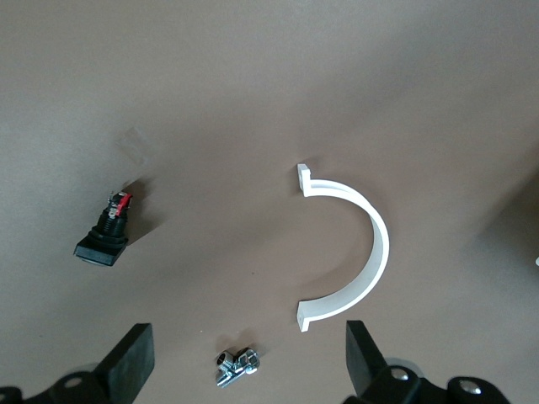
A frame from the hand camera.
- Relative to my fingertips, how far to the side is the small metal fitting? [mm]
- 32 mm to the left.
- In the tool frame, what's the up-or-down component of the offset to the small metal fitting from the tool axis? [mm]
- 153 mm down.
